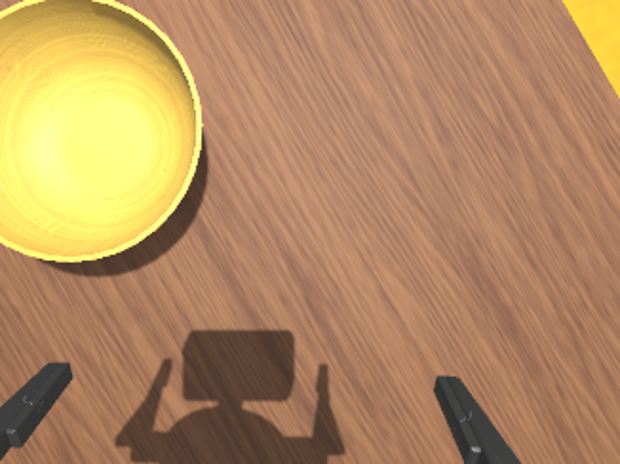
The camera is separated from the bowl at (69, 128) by 24.7 cm.
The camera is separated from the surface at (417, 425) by 27.1 cm.
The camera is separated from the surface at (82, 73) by 24.0 cm.
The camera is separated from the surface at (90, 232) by 23.2 cm.
